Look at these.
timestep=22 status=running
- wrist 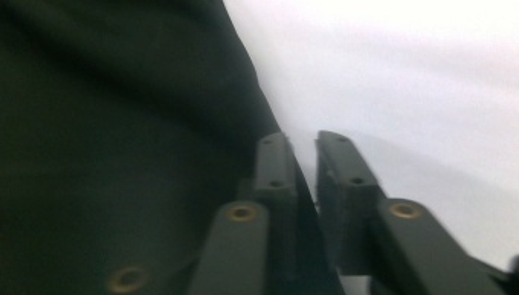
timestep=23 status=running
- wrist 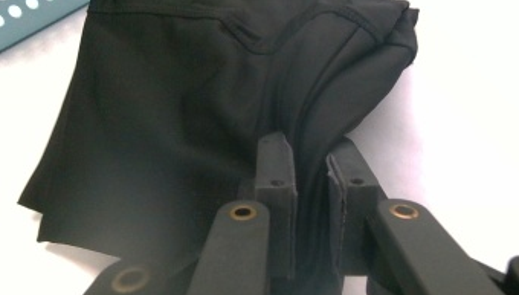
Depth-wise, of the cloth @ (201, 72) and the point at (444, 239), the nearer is the point at (444, 239).
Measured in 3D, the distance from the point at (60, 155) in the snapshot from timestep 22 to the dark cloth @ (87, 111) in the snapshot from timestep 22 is 1.2 inches.
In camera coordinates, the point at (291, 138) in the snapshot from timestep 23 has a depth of 4.5 inches.
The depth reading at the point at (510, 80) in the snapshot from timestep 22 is 5.2 inches.
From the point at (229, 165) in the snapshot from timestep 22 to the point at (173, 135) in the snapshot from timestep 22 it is 1.5 inches.
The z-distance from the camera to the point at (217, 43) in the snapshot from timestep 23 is 6.8 inches.
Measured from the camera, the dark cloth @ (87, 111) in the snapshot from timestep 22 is 7.9 inches away.
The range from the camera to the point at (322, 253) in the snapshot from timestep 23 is 3.9 inches.
